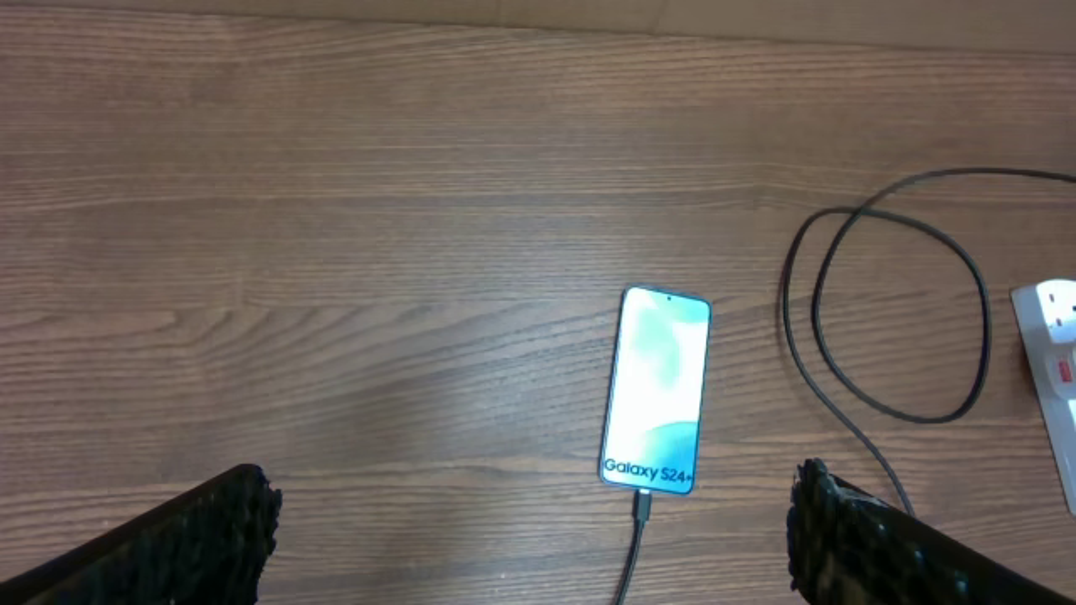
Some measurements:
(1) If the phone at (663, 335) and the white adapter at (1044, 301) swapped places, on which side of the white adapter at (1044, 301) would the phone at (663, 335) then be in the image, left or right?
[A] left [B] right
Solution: B
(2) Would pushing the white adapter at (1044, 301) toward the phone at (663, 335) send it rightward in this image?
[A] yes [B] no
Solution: B
